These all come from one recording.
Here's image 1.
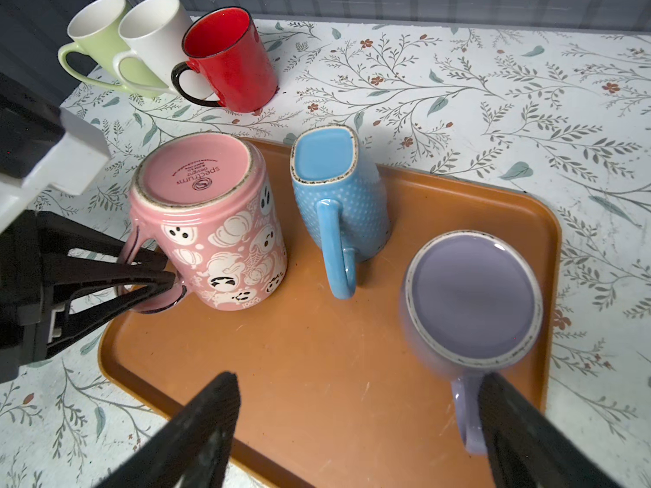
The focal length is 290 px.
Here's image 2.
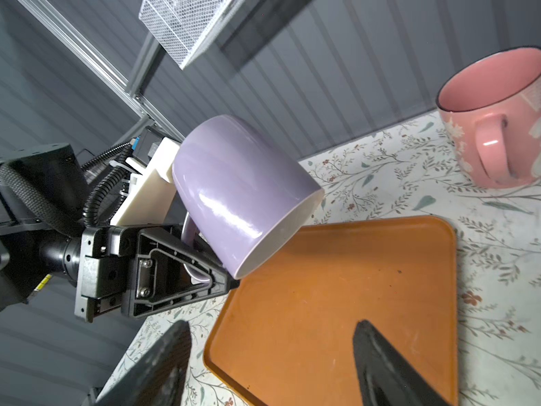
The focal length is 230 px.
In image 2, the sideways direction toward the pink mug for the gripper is right.
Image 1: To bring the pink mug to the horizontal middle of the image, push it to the right.
